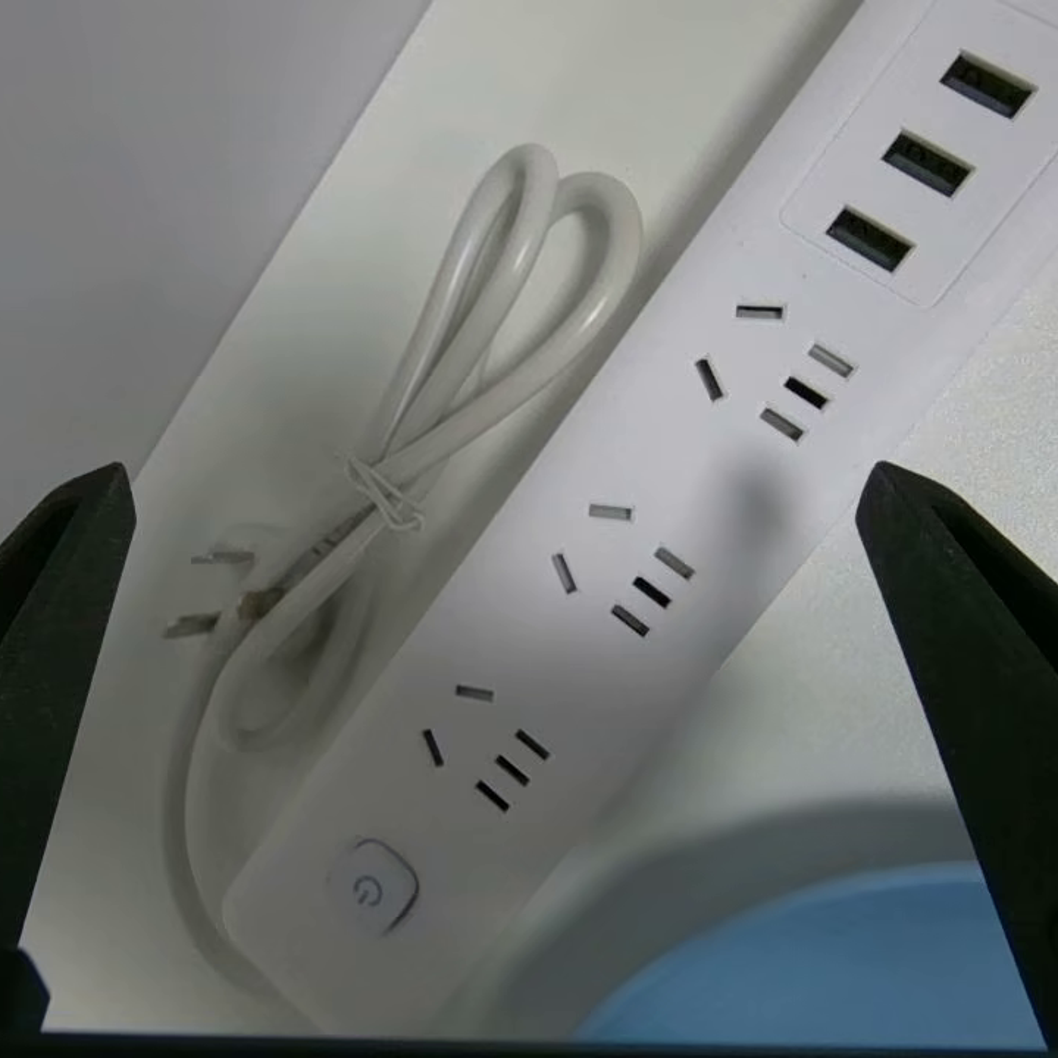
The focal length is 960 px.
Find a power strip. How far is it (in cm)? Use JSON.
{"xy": [980, 105], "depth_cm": 15.4}
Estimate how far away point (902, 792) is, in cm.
18.6
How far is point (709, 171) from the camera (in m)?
0.20
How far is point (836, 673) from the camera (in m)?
0.19
